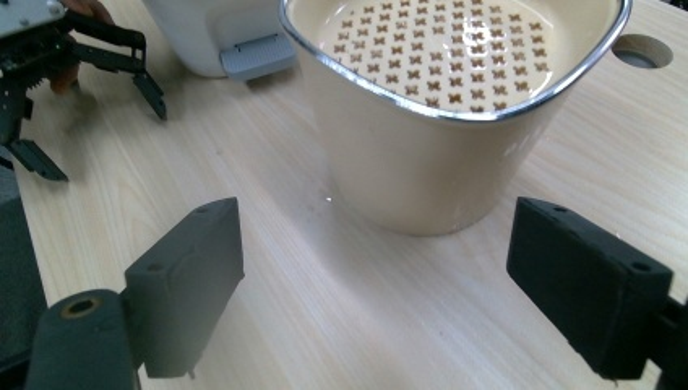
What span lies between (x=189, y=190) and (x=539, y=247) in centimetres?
25.5

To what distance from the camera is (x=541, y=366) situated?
200 millimetres

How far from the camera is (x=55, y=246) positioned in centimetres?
25.8

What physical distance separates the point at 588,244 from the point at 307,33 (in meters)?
0.16

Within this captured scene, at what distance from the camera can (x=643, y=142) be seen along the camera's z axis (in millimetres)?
273

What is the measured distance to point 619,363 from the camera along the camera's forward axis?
2.66 inches

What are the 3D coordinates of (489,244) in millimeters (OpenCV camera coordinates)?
(99, 34, 238)

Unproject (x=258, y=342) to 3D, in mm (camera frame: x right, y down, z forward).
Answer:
(-52, 91, 216)

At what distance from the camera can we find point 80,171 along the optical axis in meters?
0.29

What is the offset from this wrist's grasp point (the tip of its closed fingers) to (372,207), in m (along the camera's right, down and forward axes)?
(0.010, 0.002, 0.122)

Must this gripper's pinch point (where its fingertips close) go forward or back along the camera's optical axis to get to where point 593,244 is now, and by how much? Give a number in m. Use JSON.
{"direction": "back", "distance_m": 0.041}

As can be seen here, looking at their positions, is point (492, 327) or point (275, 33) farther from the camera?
point (275, 33)

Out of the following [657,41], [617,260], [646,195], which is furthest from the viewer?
[657,41]

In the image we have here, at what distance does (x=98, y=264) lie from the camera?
0.25 m

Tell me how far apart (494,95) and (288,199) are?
0.523ft

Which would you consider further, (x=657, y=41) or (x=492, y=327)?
(x=657, y=41)

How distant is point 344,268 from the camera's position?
23.6 cm

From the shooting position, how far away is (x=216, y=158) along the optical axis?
0.956 feet

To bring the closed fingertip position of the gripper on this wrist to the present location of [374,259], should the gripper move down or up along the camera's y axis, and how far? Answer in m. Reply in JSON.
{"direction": "down", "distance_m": 0.037}

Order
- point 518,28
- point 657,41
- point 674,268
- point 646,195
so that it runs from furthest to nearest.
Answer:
point 657,41
point 646,195
point 674,268
point 518,28

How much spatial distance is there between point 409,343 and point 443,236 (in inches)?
2.94

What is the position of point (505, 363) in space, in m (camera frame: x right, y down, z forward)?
(0.093, 0.097, 0.202)

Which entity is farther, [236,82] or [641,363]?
[236,82]

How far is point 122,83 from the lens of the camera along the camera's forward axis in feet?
1.14

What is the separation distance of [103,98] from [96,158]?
7.6 centimetres

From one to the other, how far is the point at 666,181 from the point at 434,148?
0.726 feet

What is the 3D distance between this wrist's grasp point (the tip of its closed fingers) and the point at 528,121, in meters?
0.08
